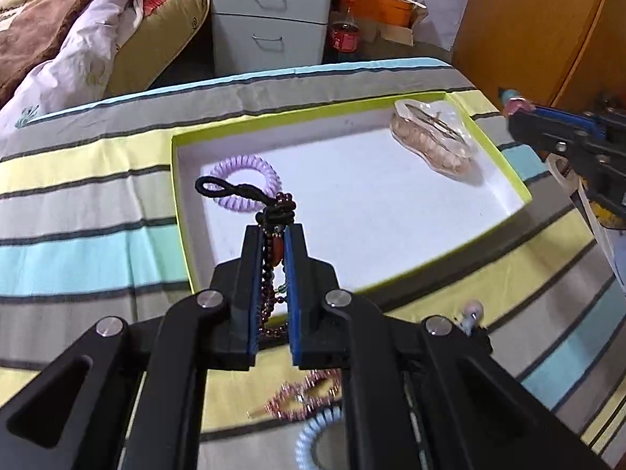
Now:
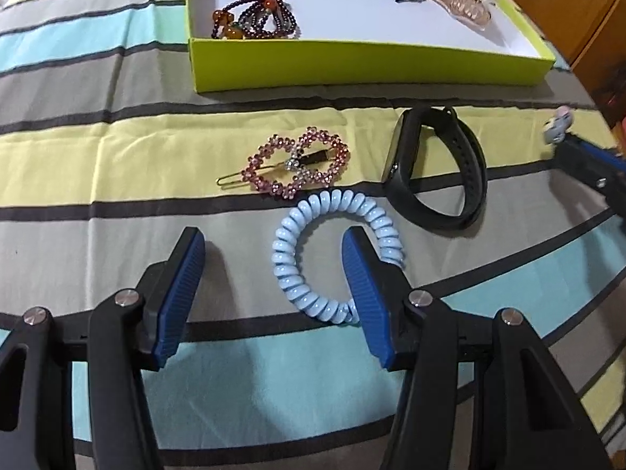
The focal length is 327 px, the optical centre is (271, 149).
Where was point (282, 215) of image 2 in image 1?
[298, 431]
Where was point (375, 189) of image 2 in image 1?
hidden
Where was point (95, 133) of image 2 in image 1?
hidden
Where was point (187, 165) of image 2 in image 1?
[222, 405]
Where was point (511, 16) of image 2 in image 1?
[489, 151]
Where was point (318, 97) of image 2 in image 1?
hidden
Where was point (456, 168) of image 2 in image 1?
hidden
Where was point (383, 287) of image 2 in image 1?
on the gripper
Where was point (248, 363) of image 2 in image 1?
out of view
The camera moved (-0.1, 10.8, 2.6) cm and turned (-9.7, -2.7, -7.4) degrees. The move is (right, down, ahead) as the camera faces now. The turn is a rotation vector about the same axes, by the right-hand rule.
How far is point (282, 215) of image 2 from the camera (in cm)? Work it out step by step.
Match in image 1: (298, 431)
Lens distortion: too large to triangulate
Depth by eye ≈ 13.4 cm
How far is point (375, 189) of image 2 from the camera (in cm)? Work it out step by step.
Match in image 1: hidden, so can't triangulate
Depth by eye ≈ 14.4 cm
